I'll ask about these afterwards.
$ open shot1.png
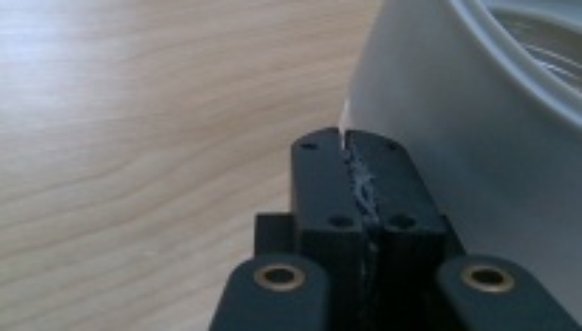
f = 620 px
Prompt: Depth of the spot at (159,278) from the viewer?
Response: I'd say 162mm.

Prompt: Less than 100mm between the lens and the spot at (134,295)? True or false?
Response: false

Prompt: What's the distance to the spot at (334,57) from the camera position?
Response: 262mm from the camera.

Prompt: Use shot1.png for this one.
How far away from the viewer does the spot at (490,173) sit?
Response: 97mm from the camera.

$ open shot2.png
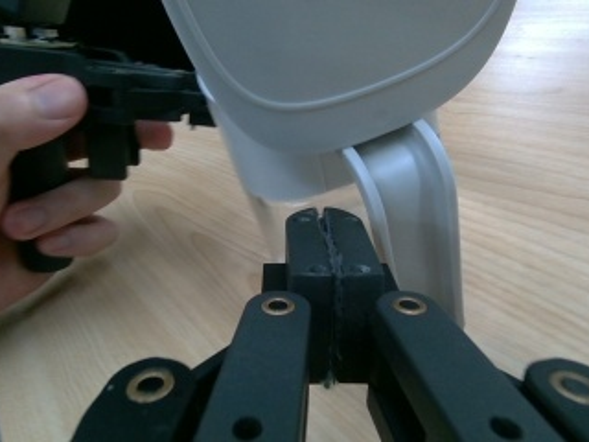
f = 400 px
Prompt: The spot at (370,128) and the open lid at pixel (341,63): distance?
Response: They're about 20mm apart.

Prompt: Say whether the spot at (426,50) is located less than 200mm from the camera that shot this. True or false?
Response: true

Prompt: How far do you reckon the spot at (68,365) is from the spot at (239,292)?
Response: Around 89mm, point to point.

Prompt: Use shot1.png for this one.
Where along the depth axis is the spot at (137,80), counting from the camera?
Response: 218mm.

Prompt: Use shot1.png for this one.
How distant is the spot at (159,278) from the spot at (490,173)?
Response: Estimated: 97mm.

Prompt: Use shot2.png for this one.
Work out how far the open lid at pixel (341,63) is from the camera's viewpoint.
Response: It's about 97mm away.

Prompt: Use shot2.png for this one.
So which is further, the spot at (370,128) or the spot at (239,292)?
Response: The farther one is the spot at (239,292).

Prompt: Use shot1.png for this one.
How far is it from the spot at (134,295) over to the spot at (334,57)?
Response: Somewhere around 144mm.

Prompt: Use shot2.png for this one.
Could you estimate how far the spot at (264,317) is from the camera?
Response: I'd estimate 69mm.

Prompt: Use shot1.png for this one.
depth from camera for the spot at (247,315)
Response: It's roughly 67mm from the lens.

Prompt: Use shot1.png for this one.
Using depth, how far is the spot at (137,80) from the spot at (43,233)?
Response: 74mm or so.

